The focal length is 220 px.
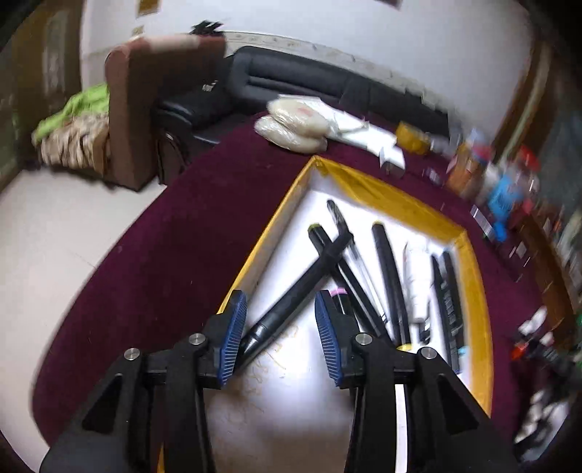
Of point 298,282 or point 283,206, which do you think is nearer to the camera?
point 298,282

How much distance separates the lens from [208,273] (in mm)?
162

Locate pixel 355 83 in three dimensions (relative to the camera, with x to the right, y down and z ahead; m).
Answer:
(0.479, -0.988, 1.117)

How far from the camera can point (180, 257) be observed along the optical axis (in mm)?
164

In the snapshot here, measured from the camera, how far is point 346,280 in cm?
17.2

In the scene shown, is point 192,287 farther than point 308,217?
No

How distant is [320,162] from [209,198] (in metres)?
0.125

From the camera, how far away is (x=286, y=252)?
191mm

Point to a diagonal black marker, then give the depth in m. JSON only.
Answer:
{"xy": [298, 291], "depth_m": 0.148}

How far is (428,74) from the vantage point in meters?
1.016

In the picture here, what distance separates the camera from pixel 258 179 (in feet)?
0.819

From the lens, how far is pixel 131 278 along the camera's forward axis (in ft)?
0.463

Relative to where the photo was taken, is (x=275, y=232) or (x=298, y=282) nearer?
(x=298, y=282)

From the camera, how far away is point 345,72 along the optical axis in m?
1.120

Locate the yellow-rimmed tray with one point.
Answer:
(476,291)

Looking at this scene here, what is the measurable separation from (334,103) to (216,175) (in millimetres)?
1297

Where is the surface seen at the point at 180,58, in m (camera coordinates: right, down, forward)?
(-0.558, -1.014, 0.855)

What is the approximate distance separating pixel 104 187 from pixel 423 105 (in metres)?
2.263

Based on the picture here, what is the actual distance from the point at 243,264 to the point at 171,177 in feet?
4.280
